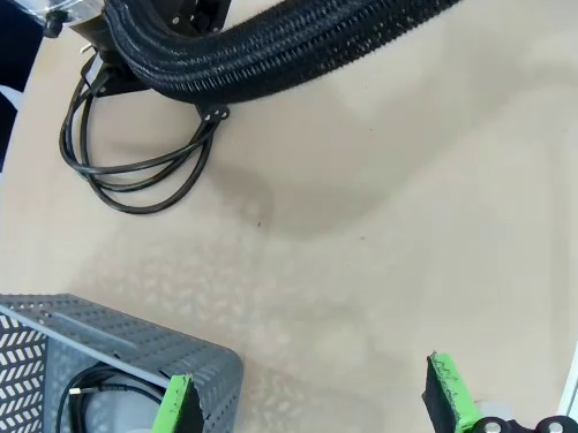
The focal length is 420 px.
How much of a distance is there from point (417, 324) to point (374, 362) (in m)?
0.046

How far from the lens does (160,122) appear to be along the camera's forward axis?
36.1cm

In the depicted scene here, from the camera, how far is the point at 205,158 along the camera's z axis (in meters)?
0.348

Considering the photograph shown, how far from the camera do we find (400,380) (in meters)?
0.310

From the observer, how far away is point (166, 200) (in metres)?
0.349

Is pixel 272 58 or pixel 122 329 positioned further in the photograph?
pixel 122 329

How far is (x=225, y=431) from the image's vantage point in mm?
301

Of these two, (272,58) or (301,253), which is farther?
(301,253)

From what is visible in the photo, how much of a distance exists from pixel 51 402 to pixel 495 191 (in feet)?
1.538

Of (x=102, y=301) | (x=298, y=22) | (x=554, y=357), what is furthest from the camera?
(x=102, y=301)

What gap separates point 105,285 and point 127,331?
0.078 meters

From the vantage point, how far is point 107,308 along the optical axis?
1.144 ft

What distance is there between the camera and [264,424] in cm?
32.3

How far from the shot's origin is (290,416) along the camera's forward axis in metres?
0.321

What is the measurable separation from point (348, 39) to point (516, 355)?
313 millimetres

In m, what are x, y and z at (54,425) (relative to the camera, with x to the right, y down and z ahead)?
(-0.250, 0.214, 0.351)

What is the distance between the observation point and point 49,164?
1.239 feet

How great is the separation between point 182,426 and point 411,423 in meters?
0.265

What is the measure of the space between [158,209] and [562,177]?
13.77 inches

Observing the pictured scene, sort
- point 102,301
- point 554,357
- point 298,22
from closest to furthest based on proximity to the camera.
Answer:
point 298,22, point 554,357, point 102,301

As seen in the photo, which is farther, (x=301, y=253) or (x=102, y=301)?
(x=102, y=301)

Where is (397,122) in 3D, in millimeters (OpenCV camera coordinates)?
(88, -78, 329)

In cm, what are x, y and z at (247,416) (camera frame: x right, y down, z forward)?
(-3.7, 16.9, 32.6)
